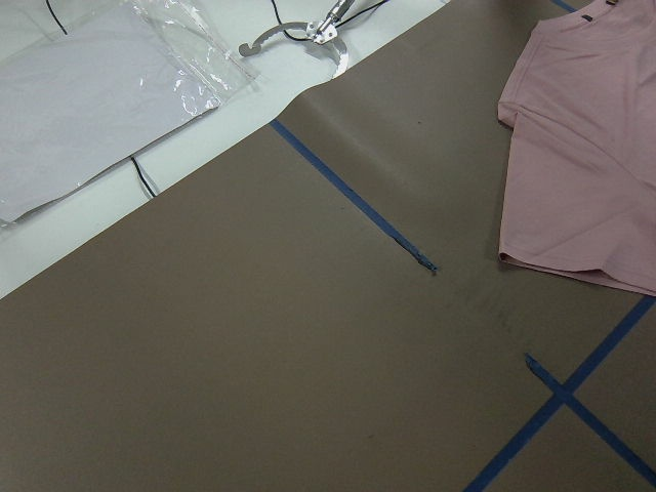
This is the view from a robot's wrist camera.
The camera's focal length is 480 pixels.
> Is it the surface at column 326, row 133 or the surface at column 166, row 436 that's closer to the camera?
The surface at column 166, row 436
> Is it the surface at column 468, row 317 or the surface at column 142, row 105 that's closer to the camera?
The surface at column 468, row 317
> Between the surface at column 311, row 373 and the surface at column 588, row 210, what's the distance? No need to be exact. Say it as you would aloud.
Thirty-two centimetres
> how far is it the surface at column 326, row 133 to the surface at column 142, row 105
No need to be exact. Say it as you would aloud.
Thirty-three centimetres
> Let me know the depth of the surface at column 258, row 327. No need to be exact. Say it as you would aloud.
Forty-three centimetres
> camera to the surface at column 311, row 373 distance pls
No need to be exact. Say it as you would aloud.
Forty-one centimetres
